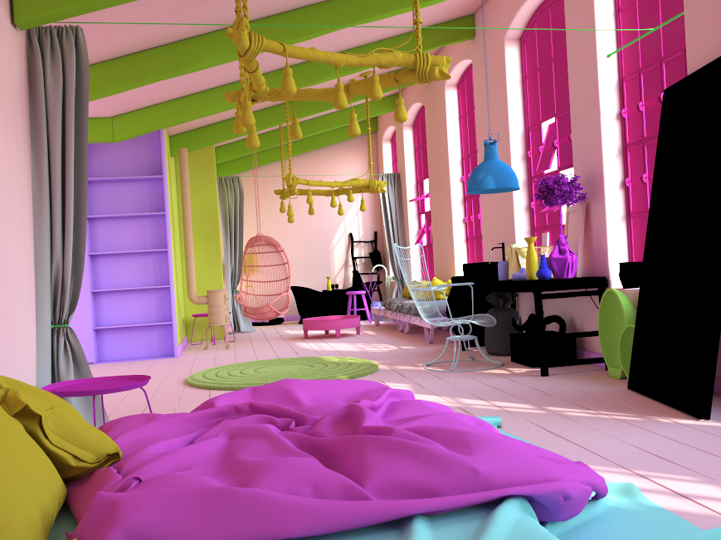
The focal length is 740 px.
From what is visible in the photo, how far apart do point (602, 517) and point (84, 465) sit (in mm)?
1954

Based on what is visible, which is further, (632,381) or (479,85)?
(479,85)

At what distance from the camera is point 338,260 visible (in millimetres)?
15312

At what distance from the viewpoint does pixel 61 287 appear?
4882mm

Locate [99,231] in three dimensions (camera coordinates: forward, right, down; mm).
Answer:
(9479, -3365, -493)

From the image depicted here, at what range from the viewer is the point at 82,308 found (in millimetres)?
9193

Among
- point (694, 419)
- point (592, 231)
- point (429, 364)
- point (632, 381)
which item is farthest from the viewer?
point (429, 364)

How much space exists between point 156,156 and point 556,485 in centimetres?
821

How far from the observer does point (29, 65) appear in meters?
4.91

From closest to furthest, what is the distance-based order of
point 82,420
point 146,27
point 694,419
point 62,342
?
point 82,420, point 694,419, point 62,342, point 146,27

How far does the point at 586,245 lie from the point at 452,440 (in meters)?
4.61

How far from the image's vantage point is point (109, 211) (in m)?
9.50

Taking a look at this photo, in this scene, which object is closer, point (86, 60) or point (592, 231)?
point (86, 60)

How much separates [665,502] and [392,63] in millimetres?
3313

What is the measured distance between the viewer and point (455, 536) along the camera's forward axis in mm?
2139

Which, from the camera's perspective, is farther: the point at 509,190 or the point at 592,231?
the point at 509,190

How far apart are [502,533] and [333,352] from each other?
6943 millimetres

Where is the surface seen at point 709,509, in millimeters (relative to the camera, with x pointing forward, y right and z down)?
(2871, 1362, 935)

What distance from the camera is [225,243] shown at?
42.6ft

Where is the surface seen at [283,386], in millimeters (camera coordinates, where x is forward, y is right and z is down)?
(3503, -369, 555)

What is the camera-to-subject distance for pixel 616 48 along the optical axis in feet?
21.2

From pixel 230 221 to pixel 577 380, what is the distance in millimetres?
8332

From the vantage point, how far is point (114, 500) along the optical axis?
2050mm
